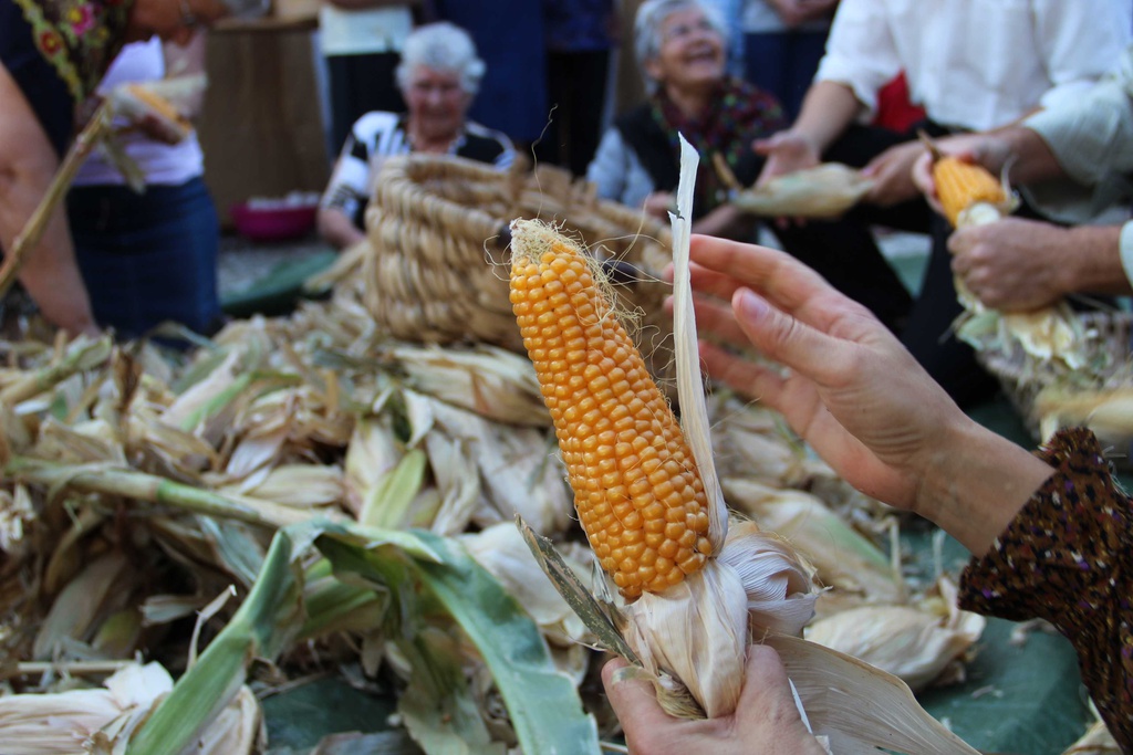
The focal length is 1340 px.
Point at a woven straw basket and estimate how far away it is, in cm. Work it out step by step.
Pixel: (471, 253)
Edge pixels: (370, 240), (671, 255)
Size in pixels = √((671 − 370)² + (255 − 240)²) = 301 px
Actual size ≈ 38.0 cm
Depth = focal length × actual size / size in pixels = 1340 × 38.0 / 301 = 169.2 cm
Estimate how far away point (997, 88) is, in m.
1.981
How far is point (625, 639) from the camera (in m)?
1.040
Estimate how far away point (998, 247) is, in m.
1.576
